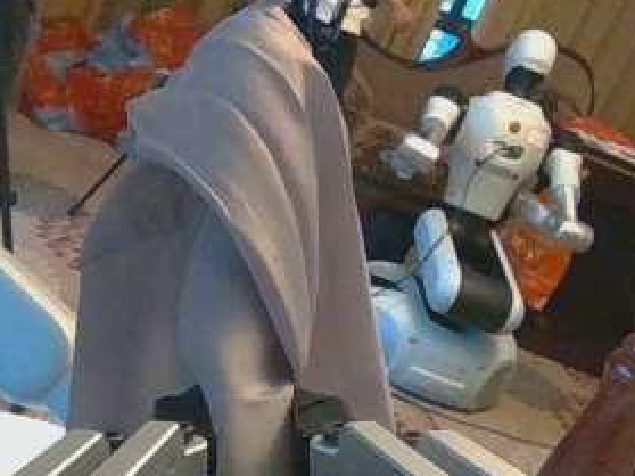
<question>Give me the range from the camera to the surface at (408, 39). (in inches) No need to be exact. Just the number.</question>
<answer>195</answer>
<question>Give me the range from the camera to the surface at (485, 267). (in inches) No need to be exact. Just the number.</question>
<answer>109</answer>
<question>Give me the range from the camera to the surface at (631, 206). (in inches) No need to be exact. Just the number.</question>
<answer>132</answer>
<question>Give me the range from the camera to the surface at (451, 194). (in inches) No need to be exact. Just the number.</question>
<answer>116</answer>
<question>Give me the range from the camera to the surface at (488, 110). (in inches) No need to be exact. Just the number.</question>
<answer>113</answer>
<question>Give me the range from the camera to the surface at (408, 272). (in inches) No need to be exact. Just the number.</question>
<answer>116</answer>
